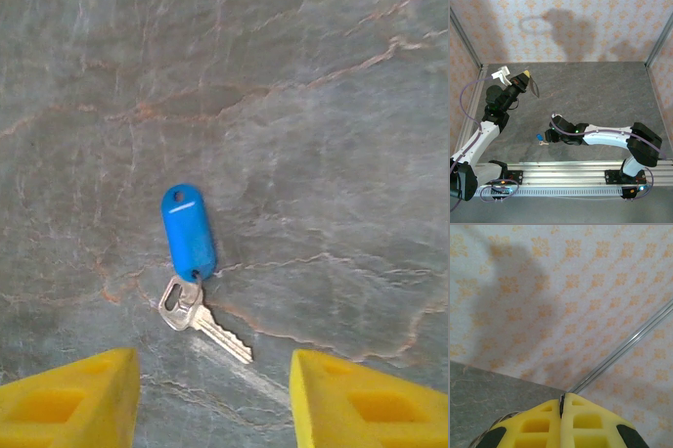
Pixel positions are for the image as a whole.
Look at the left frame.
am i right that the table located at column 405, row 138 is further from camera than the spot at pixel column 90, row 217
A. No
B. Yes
A
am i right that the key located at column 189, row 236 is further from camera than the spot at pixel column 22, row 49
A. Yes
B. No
B
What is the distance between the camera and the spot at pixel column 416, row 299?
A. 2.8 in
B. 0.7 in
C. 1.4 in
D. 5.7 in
D
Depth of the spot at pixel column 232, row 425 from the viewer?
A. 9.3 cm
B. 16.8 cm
B
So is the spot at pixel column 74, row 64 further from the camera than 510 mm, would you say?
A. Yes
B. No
B
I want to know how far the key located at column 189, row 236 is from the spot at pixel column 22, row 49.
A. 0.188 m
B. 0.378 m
A
